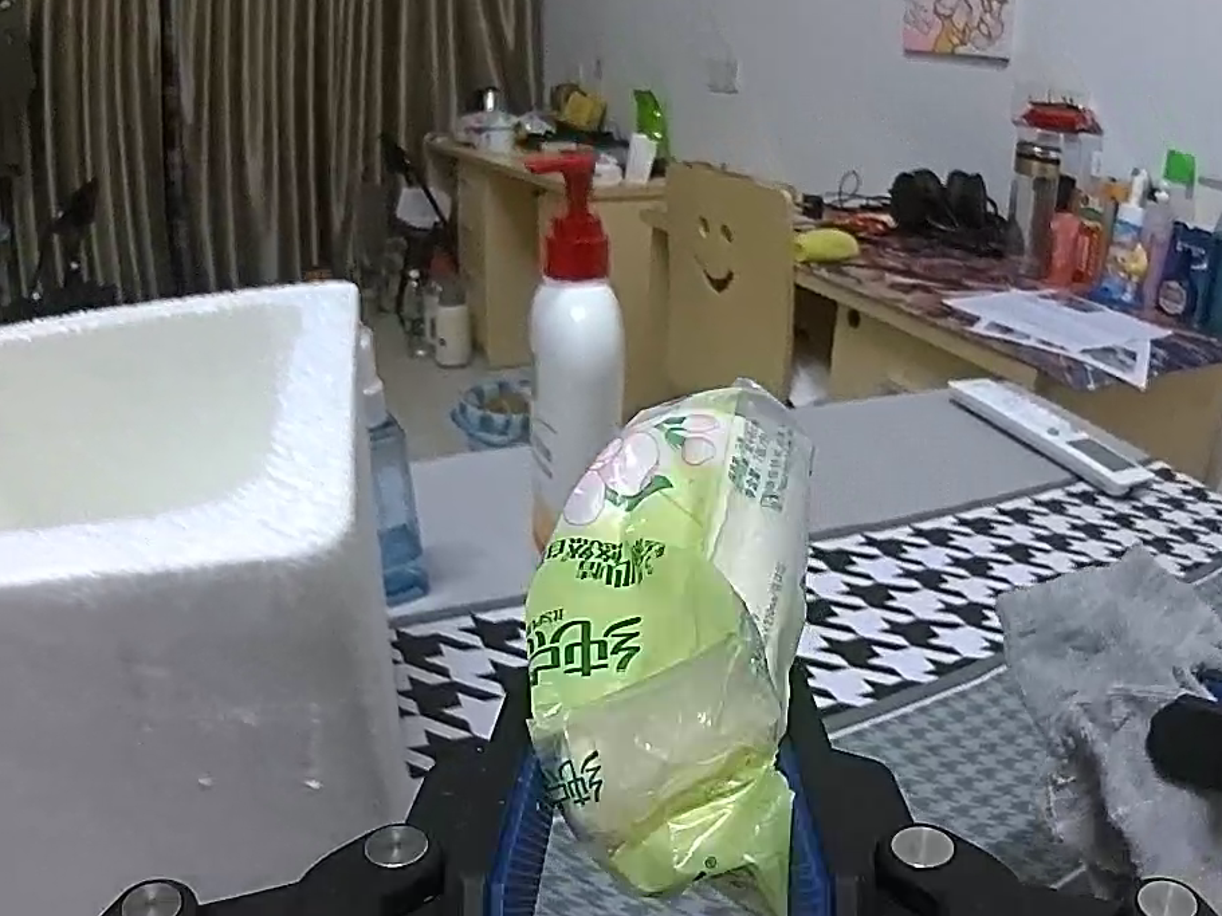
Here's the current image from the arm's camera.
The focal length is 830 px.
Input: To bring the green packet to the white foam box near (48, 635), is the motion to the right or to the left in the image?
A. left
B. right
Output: A
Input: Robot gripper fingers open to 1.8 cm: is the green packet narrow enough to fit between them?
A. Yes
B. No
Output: B
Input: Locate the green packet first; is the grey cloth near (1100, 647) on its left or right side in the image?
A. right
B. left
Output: A
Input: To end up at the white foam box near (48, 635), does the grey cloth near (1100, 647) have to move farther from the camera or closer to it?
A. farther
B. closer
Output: B
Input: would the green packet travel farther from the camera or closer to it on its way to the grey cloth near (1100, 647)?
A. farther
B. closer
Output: A
